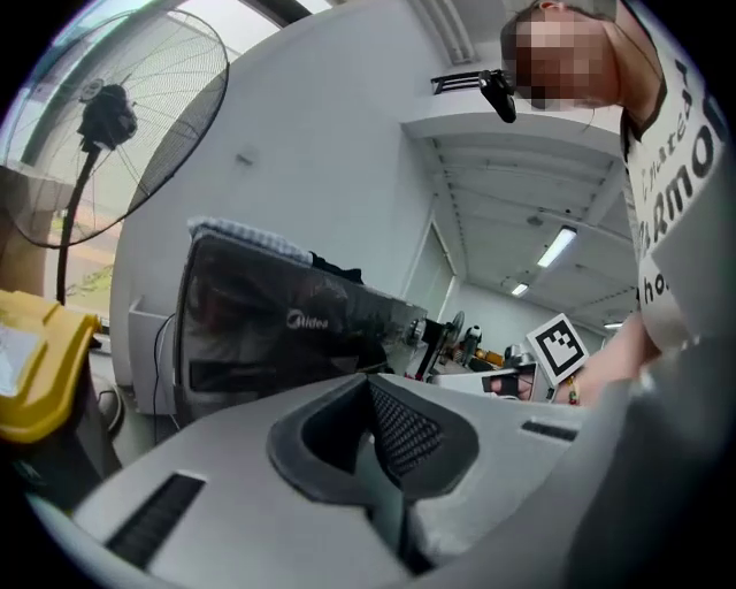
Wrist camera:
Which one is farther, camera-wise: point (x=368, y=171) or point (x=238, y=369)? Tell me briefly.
Point (x=368, y=171) sits farther back.
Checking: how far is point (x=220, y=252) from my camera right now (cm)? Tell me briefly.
That's 9.5 centimetres.
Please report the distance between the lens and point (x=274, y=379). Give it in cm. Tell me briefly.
I'd estimate 14.7 centimetres.
